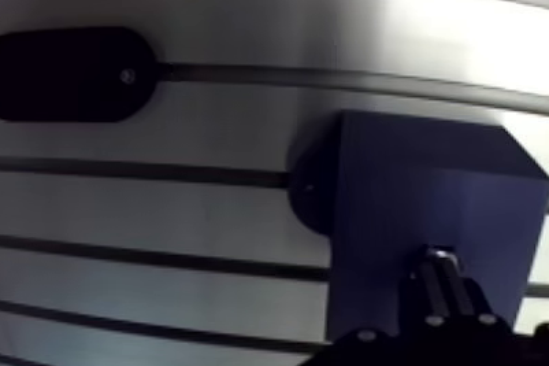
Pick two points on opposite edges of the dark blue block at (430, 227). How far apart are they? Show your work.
Real span ≈ 7.3 cm
Endpoints: (333, 225), (540, 230)
Span in pixels = √((540 - 333)² + (230 - 225)²) = 207 px
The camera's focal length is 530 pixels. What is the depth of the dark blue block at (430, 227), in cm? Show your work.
Distance from the camera = focal length · real span / span in pixels = 530 · 7.3 / 207 = 18.7 cm
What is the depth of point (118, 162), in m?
0.251
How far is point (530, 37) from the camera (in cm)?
21.2
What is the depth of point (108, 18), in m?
0.212
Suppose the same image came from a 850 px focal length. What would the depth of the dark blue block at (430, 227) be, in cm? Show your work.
Distance from the camera = focal length · real span / span in pixels = 850 · 7.3 / 207 = 30.0 cm
